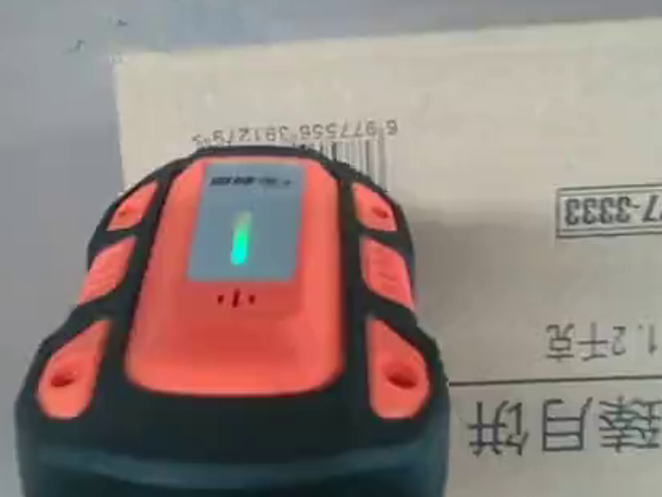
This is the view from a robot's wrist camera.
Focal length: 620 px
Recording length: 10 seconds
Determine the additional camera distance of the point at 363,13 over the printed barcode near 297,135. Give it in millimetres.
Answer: 217
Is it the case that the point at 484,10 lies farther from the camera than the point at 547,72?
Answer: Yes.
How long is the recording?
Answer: 10 seconds
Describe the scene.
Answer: An orange and black handheld device with a glowing green light is held over a beige cardboard box. The box has a barcode and Chinese text printed on it, which appear upside down. A plain grey surface shows around the box.
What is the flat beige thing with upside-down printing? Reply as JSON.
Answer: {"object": "cardboard box"}
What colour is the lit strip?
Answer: Bright green
